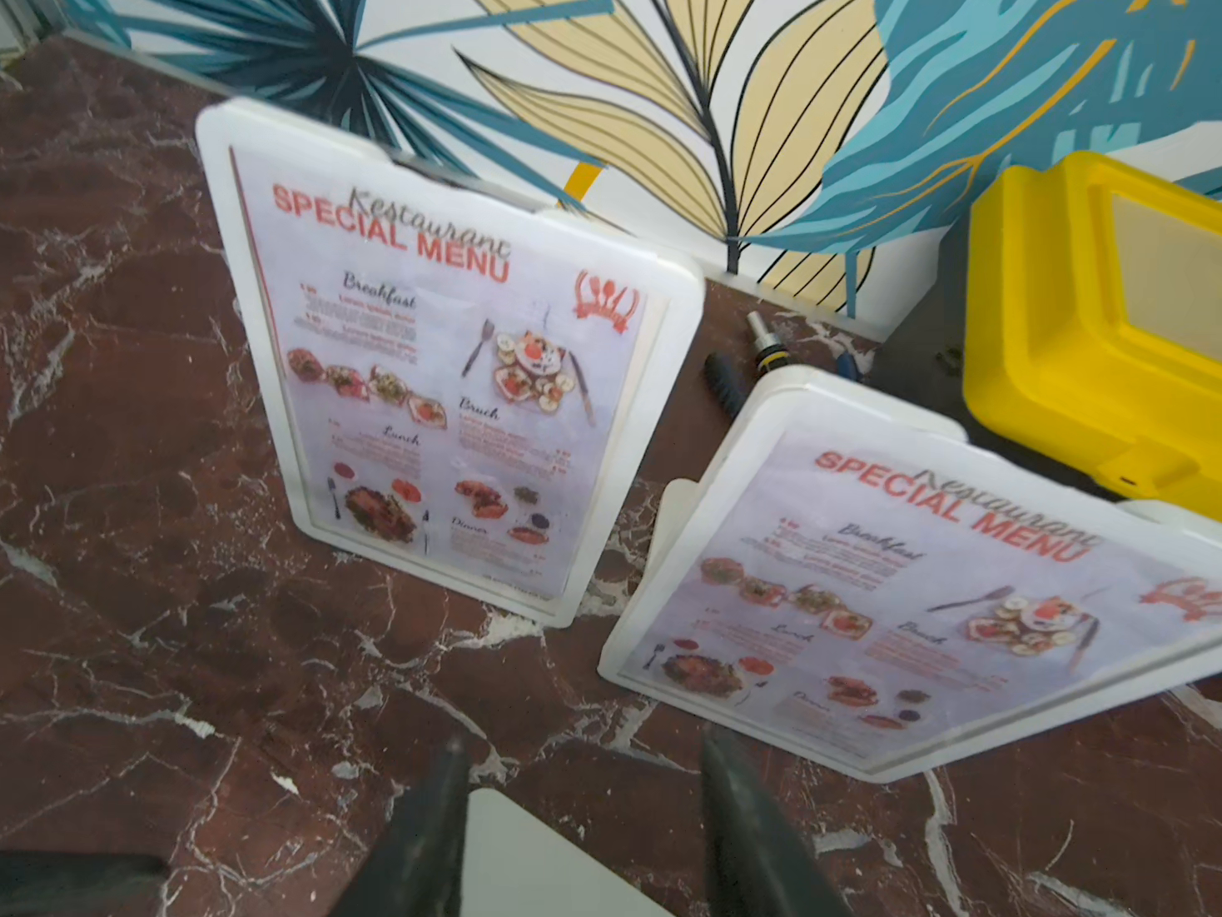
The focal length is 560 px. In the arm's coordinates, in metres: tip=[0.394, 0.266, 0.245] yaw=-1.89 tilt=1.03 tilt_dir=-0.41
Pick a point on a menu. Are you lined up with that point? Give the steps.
Menu: pixel (456, 345)
Where the gripper would land if lowered straight down: (516, 800)
Error right in the image ~ -0.040 m
Error up in the image ~ 0.132 m
Image right, in the arm's axes = (cos(yaw), sin(yaw)) = (cos(-1.89), sin(-1.89)) = (-0.314, -0.949)
Image up, in the arm's axes = (-sin(yaw), cos(yaw)) = (0.949, -0.314)
Move = error right * image right + error up * image up = -0.040 * (-0.314, -0.949) + 0.132 * (0.949, -0.314) = (0.138, -0.003) m
Goal = tip + move = (0.394, 0.266) + (0.138, -0.003) = (0.532, 0.263) m
Length of the move = sqrt(0.138**2 + (-0.003)**2) = 0.138 m
Lined up (within 0.02 m)? 0.138 >= 0.02, so no
